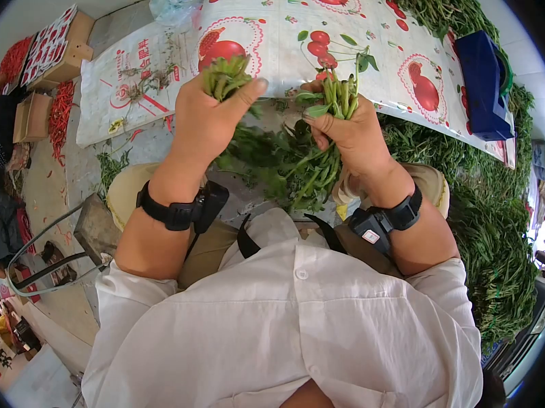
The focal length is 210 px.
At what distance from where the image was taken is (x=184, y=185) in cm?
19.6

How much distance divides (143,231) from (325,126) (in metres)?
0.232

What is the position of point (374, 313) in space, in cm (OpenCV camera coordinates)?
(9.4, 9.8, 15.4)

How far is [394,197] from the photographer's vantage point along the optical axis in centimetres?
21.4

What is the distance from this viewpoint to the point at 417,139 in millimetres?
662

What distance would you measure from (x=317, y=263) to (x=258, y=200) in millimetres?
553

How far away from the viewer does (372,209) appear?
260mm

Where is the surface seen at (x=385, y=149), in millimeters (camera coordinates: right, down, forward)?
(125, -59, 201)

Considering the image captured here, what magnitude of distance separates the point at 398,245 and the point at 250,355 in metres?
0.229

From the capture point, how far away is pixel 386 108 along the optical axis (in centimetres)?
22.8

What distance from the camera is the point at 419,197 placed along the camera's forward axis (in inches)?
8.31

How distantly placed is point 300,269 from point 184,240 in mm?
147

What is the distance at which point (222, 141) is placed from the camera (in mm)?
185

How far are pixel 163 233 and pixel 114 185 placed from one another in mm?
154

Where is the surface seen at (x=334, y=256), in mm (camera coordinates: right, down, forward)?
(72, 61, 229)

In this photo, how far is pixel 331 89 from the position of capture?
0.171 meters

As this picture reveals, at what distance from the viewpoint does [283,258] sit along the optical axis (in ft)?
0.729
